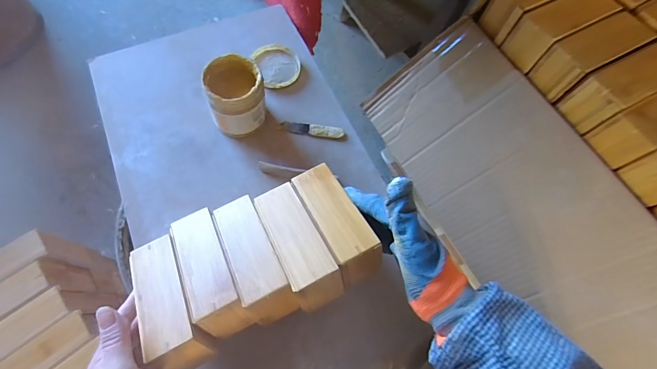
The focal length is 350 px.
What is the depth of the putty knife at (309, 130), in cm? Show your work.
Edges: (280, 126), (346, 135)
True size parallel to the image plane ≈ 10.5 cm
Size in pixels = √((346 − 280)² + (135 − 126)²) = 67 px
Depth = focal length × true size ÷ size in pixels = 350 × 10.5 ÷ 67 = 54.9 cm
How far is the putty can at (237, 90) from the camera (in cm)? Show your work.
Edges: (234, 53), (234, 137)
True size parallel to the image plane ≈ 12.2 cm
Size in pixels = 137 − 53 = 84 px
Depth = focal length × true size ÷ size in pixels = 350 × 12.2 ÷ 84 = 50.8 cm
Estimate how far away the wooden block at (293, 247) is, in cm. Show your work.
Edges: (271, 190), (328, 303)
True size parallel to the image plane ≈ 14.2 cm
Size in pixels = √((328 − 271)² + (303 − 190)²) = 127 px
Depth = focal length × true size ÷ size in pixels = 350 × 14.2 ÷ 127 = 39.1 cm
